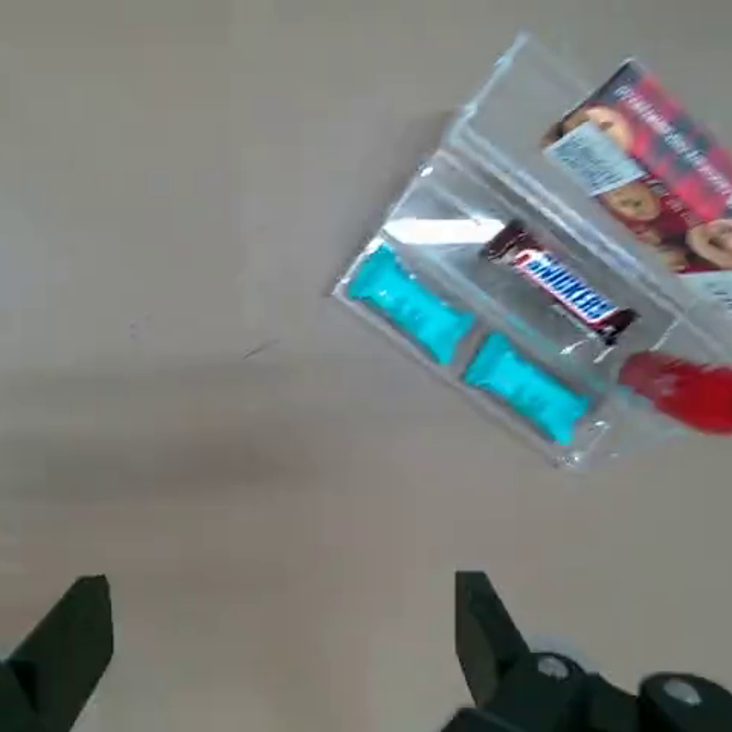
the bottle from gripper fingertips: 378 millimeters
